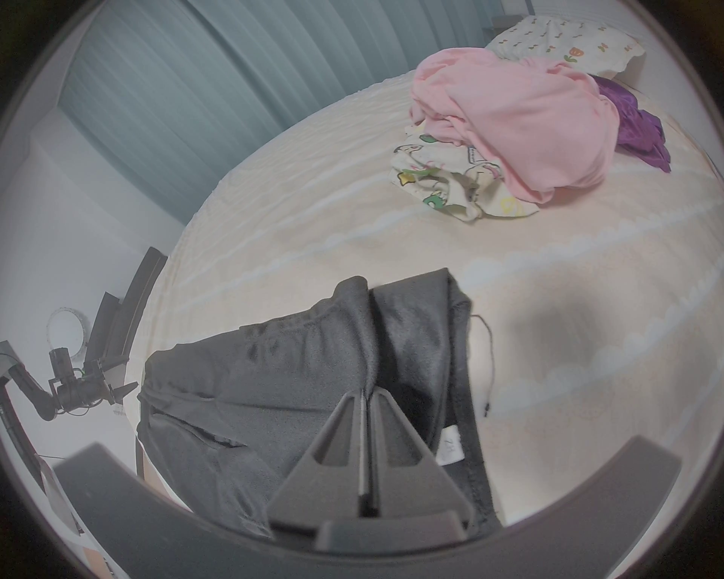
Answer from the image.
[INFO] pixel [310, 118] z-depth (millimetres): 709
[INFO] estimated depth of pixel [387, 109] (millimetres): 337
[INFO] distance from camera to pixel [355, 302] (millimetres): 123
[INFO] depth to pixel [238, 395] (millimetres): 150
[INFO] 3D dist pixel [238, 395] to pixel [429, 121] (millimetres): 352
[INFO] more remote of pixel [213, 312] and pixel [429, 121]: pixel [213, 312]
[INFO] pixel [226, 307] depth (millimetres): 233
